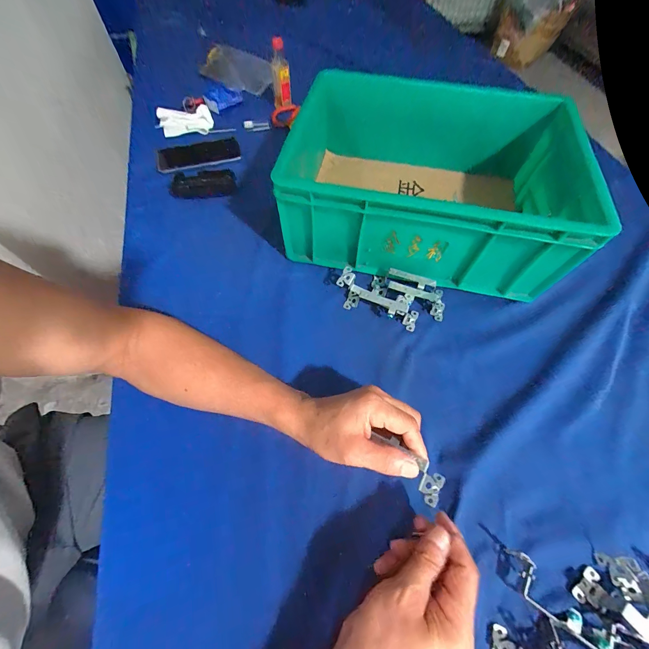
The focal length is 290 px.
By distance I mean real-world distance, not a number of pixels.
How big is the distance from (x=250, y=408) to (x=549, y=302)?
1.458 feet

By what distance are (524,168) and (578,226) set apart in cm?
27.7

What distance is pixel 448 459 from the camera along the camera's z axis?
330 millimetres

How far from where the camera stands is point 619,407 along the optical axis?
36.4 centimetres

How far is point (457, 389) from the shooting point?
1.218ft

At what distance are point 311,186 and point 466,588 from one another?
1.315 feet

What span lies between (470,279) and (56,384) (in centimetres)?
134.2

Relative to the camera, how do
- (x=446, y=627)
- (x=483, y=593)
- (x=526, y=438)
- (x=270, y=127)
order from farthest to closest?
(x=270, y=127) > (x=526, y=438) > (x=483, y=593) > (x=446, y=627)

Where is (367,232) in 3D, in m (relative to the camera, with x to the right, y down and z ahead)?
(0.058, -0.123, 0.393)

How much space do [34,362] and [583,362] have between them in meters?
0.594

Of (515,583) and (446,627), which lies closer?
(446,627)

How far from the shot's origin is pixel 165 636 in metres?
0.372

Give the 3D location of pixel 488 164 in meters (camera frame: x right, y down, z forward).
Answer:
(0.296, -0.289, 0.532)

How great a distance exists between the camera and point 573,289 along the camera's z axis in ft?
1.446

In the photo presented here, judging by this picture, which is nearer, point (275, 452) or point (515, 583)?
point (515, 583)

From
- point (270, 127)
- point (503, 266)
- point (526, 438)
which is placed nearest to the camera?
point (526, 438)

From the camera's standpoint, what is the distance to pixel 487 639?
0.267 metres

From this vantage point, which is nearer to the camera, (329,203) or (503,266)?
(329,203)

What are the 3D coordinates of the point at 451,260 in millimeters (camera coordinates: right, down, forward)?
(179, -89, 412)

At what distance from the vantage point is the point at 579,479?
324 mm

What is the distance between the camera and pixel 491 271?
41.2cm

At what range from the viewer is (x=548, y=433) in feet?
1.129

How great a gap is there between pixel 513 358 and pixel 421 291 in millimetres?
148
